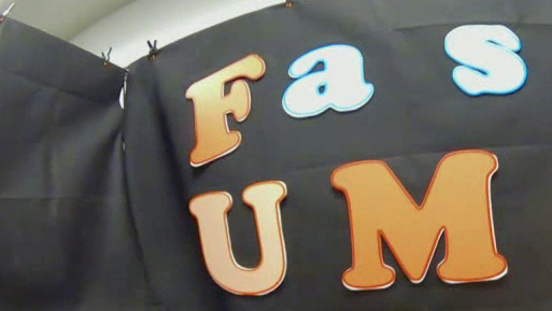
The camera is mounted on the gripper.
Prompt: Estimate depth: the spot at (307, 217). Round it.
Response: About 78 cm.

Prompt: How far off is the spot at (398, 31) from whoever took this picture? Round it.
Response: About 82 cm.

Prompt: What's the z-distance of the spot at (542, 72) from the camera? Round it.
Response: About 60 cm.

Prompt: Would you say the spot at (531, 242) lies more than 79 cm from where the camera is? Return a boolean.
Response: False

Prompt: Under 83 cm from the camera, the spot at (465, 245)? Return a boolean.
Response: True

